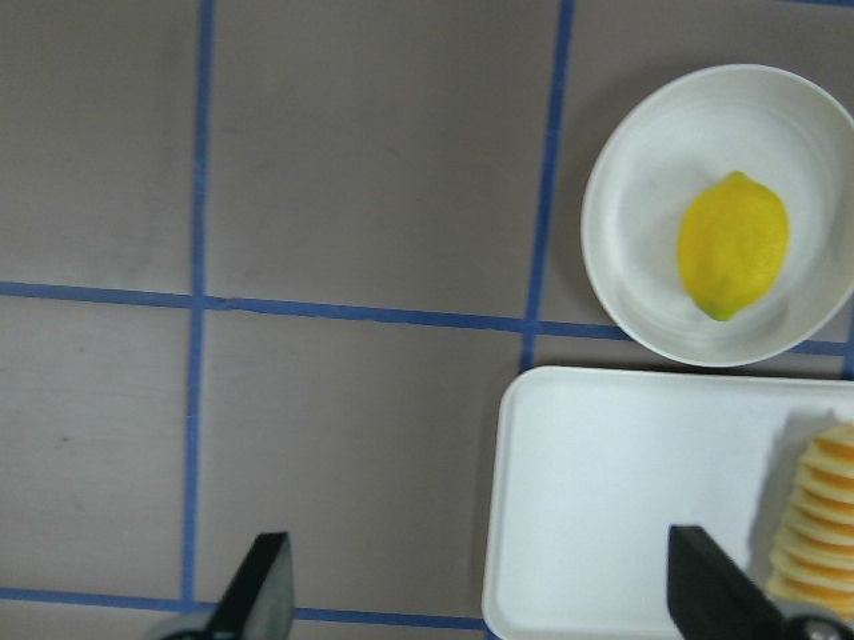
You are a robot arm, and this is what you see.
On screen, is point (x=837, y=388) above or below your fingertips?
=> In the picture, point (x=837, y=388) is above the fingertips.
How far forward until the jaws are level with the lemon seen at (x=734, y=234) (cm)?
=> The approach-axis offset between the TCP and the lemon seen at (x=734, y=234) is 22.6cm.
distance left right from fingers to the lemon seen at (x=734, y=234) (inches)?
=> Measured sideways from the fingers, the position of the lemon seen at (x=734, y=234) is 6.7in to the right.
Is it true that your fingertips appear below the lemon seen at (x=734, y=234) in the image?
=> Yes.
